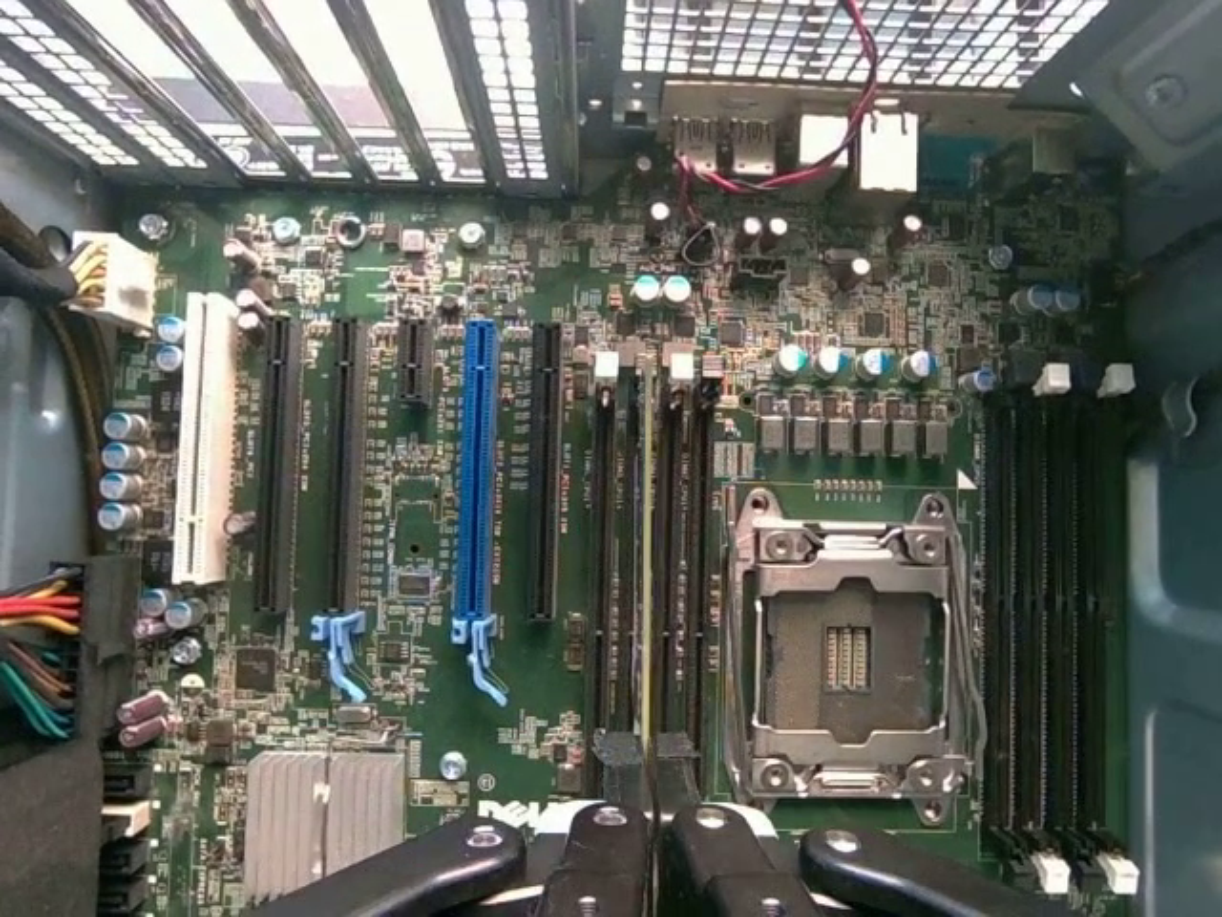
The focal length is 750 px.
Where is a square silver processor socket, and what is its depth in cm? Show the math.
Position in the image: (844, 650)
Edge pixels: (844, 796), (853, 521)
Size in the image = sqrt((853 - 844)^2 + (796 - 521)^2) = 275 px
Real size: about 8.4 cm
Distance from the camera = focal length * real size / size in the image = 750 * 8.4 / 275 = 22.9 cm
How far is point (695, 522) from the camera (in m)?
0.23
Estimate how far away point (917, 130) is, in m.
0.23
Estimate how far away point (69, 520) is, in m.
0.23
